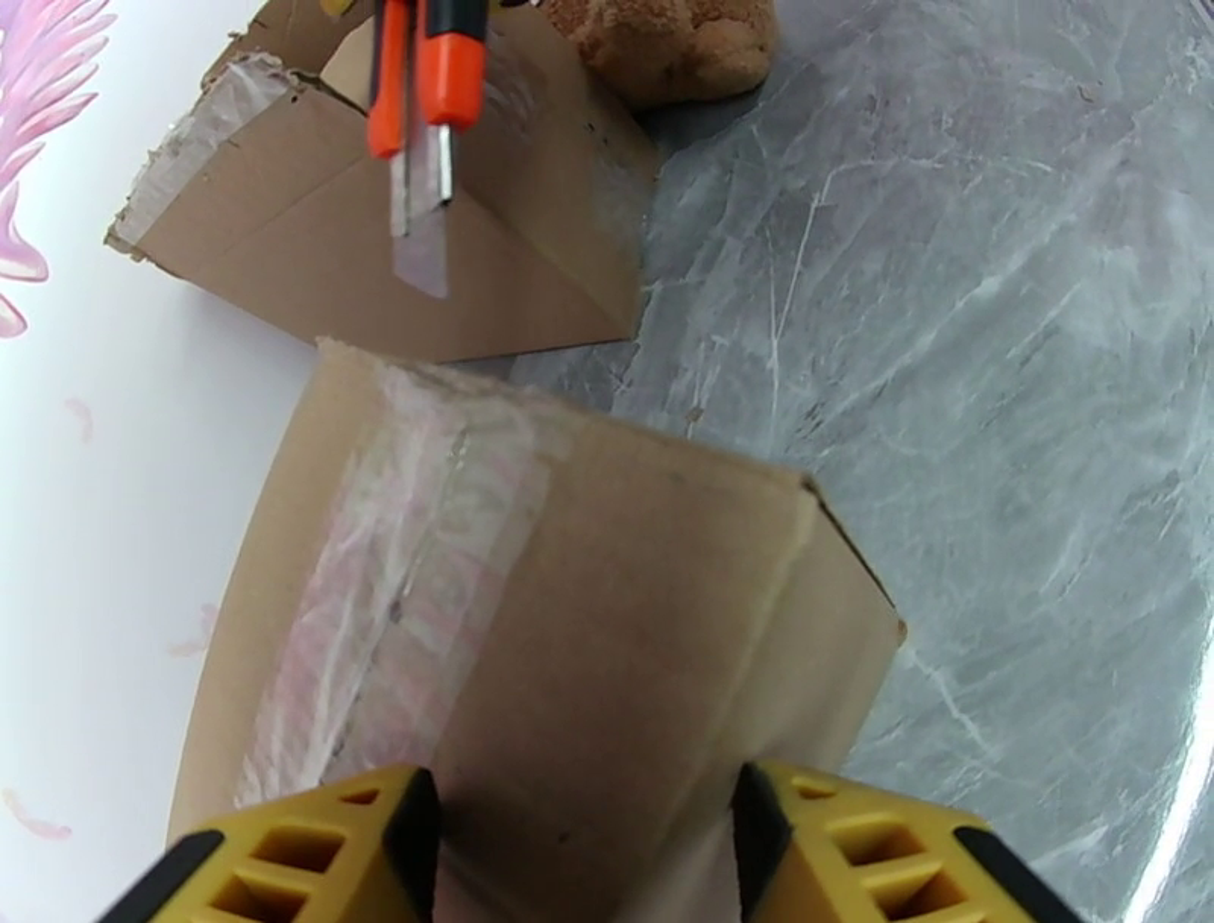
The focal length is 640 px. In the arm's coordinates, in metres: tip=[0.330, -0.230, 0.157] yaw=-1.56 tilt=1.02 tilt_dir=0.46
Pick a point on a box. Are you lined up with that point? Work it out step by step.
Box: pixel (501, 609)
Going straight down, the gripper lands at: (833, 741)
Error right in the image ≈ -0.011 m
Error up in the image ≈ 0.028 m
Image right, in the arm's axes = (cos(yaw), sin(yaw)) = (cos(-1.56), sin(-1.56)) = (0.011, -1.000)
Image up, in the arm's axes = (-sin(yaw), cos(yaw)) = (1.000, 0.011)
Move = error right × image right + error up × image up = -0.011 × (0.011, -1.000) + 0.028 × (1.000, 0.011) = (0.028, 0.011) m
Target = tip + move = (0.330, -0.230) + (0.028, 0.011) = (0.358, -0.219) m
Distance to move = √(0.028² + 0.011²) = 0.030 m
Lined up (within 0.02 m)? 0.030 ≥ 0.02, so no
